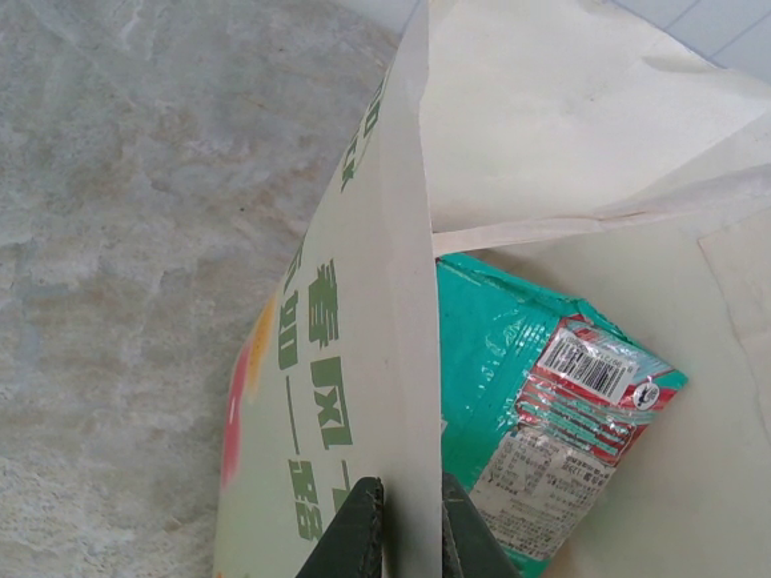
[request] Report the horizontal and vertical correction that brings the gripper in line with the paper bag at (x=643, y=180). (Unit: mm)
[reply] right: 92; up: 30
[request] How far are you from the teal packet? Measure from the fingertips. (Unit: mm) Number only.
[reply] 131
